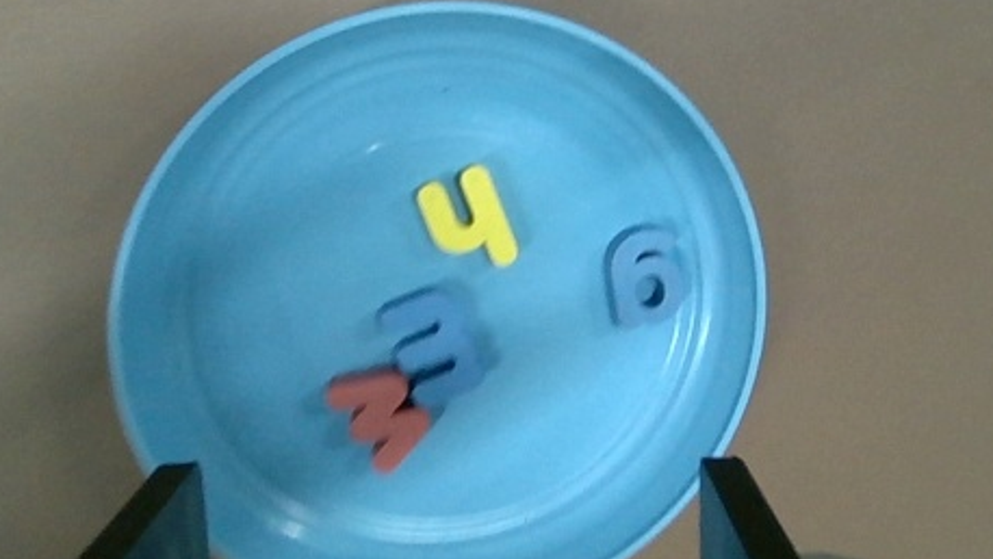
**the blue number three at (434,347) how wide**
Around 2.6 centimeters

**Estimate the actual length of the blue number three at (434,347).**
Around 3.7 centimeters

